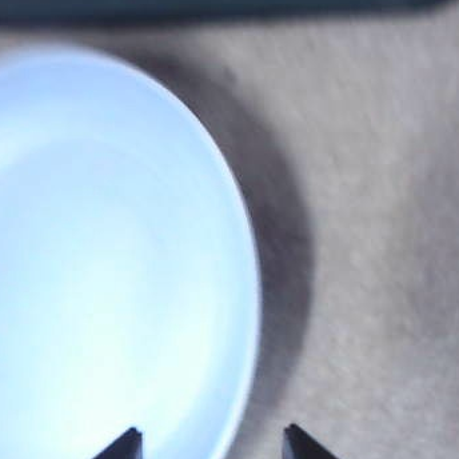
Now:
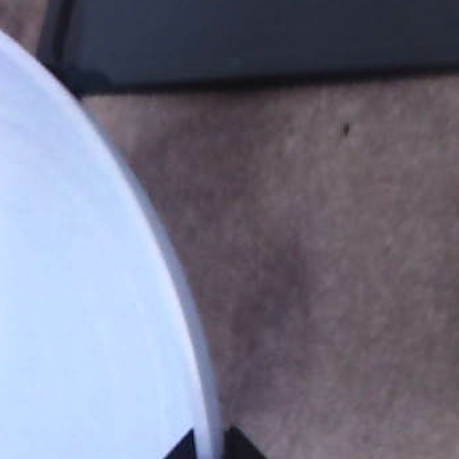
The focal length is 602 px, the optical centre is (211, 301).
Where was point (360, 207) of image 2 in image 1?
[245, 158]
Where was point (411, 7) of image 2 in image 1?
out of view
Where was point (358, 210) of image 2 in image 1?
[242, 160]
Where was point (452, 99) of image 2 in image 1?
[334, 44]
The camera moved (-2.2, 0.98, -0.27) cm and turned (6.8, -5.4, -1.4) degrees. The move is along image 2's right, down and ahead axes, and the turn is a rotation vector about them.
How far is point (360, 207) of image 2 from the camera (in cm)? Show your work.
Same point in image 1: (245, 158)
Lens distortion: small
Without the rotation = (245, 158) rotated by (-6.8, 5.4, 1.4) degrees = (304, 232)
Disparity in x = 304 − 360 = -56 px
Pixels from centre = 304 − 211 = 93 px
Depth = (focal length × move right − pixels from centre × move ahead) ÷ disparity = (602 × (-2.2) − 93 × (-0.27)) ÷ (-56) = (-1324.4 − (-25.11)) ÷ (-56) = -1299.29 ÷ (-56) = 23.2 cm
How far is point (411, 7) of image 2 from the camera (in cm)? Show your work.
Same point in image 1: out of view, so can't triangulate
Estimated depth ≈ 22.7 cm
